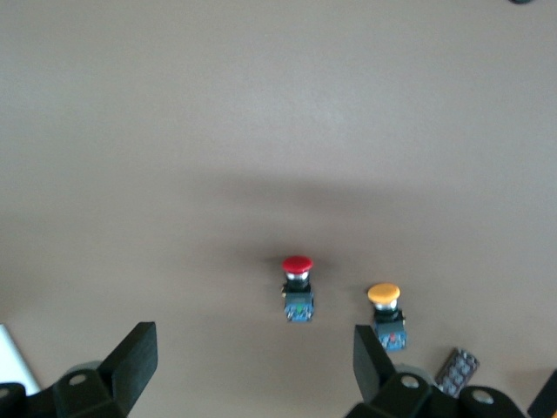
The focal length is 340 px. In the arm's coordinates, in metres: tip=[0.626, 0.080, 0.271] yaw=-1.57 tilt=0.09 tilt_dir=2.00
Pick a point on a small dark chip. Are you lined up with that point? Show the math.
Small dark chip: pixel (456, 372)
Going straight down, the gripper lands at: (288, 224)
Gap right in the picture: about 0.216 m
Gap up in the picture: about -0.189 m
Picture right, in the arm's axes = (cos(yaw), sin(yaw)) = (cos(-1.57), sin(-1.57)) = (0.001, -1.000)
Picture up, in the arm's axes = (-sin(yaw), cos(yaw)) = (1.000, 0.001)
Move = gap right * picture right + gap up * picture up = 0.216 * (0.001, -1.000) + (-0.189) * (1.000, 0.001) = (-0.189, -0.216) m
New position = tip + move = (0.626, 0.080) + (-0.189, -0.216) = (0.437, -0.136) m
Length of the move = sqrt((-0.189)^2 + (-0.216)^2) = 0.287 m
Lined up (within 0.02 m)? 0.287 >= 0.02, so no
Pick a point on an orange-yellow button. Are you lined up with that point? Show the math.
Orange-yellow button: pixel (383, 295)
Going straight down, the gripper lands at: (288, 224)
Gap right in the picture: about 0.118 m
Gap up in the picture: about -0.085 m
Picture right, in the arm's axes = (cos(yaw), sin(yaw)) = (cos(-1.57), sin(-1.57)) = (0.001, -1.000)
Picture up, in the arm's axes = (-sin(yaw), cos(yaw)) = (1.000, 0.001)
Move = gap right * picture right + gap up * picture up = 0.118 * (0.001, -1.000) + (-0.085) * (1.000, 0.001) = (-0.085, -0.118) m
New position = tip + move = (0.626, 0.080) + (-0.085, -0.118) = (0.541, -0.038) m
Length of the move = sqrt((-0.085)^2 + (-0.118)^2) = 0.145 m
Lined up (within 0.02 m)? 0.145 >= 0.02, so no
